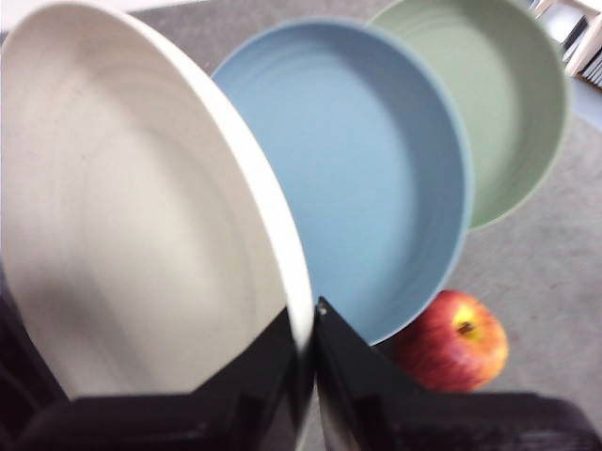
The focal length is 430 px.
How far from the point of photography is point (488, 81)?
0.350m

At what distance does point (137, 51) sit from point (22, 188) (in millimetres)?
117

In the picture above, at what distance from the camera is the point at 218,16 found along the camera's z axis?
55.4 cm

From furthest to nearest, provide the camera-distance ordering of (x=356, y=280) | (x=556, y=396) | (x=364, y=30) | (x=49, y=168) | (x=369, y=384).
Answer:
(x=556, y=396) > (x=356, y=280) > (x=364, y=30) > (x=49, y=168) > (x=369, y=384)

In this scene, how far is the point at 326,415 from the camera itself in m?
0.100

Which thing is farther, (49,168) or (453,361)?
(453,361)

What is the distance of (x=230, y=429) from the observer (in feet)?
0.172

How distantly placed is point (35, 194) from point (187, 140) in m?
0.110

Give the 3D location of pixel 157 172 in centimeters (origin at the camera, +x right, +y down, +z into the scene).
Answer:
(-5.9, -2.1, 16.8)

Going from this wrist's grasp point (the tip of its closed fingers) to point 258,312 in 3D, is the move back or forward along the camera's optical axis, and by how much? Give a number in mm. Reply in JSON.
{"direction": "forward", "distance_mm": 21}

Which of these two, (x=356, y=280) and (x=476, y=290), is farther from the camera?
(x=476, y=290)

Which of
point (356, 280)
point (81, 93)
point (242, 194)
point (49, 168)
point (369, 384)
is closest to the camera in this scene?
point (369, 384)

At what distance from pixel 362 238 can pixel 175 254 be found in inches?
5.19

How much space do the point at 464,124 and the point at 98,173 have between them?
0.290 m

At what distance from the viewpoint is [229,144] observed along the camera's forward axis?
0.329 feet

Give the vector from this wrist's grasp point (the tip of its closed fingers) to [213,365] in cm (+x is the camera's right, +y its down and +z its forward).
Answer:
(-3.8, 3.0, 4.1)

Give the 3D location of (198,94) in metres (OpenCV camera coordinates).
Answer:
(-0.026, -0.032, 0.103)

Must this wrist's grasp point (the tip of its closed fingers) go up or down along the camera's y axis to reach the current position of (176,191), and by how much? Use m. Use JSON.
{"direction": "up", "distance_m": 0.040}

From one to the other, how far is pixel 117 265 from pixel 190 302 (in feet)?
0.158

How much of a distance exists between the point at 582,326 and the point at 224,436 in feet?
1.500

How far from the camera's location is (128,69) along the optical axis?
0.497ft

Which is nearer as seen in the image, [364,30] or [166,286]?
[166,286]

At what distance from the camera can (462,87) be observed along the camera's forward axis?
0.359 meters

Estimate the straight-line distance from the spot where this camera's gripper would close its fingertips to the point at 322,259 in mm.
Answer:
150

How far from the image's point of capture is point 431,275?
237 millimetres

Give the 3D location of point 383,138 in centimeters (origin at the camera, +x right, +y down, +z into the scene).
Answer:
(4.6, -5.3, 25.9)

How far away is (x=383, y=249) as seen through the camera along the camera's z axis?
263 mm
